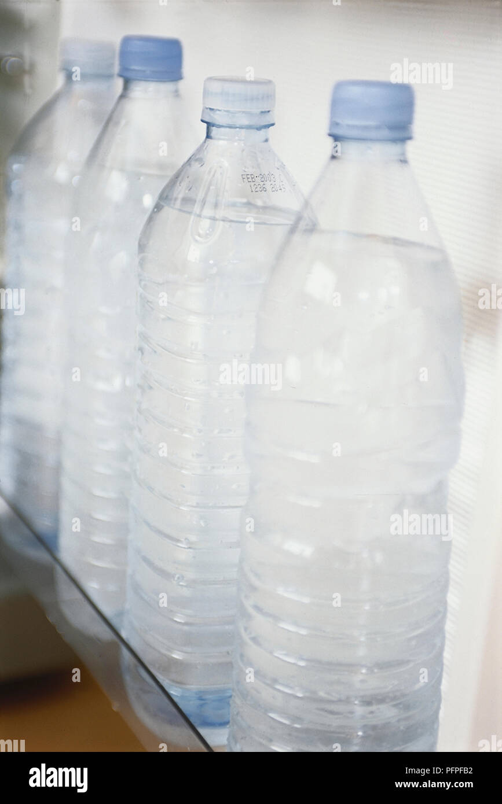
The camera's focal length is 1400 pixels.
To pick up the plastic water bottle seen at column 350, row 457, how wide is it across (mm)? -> 85
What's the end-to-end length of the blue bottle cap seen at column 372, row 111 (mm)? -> 31
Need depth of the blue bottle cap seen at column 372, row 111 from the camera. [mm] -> 534
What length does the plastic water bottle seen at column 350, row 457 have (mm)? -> 279
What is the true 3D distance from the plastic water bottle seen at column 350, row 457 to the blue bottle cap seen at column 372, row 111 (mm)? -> 141
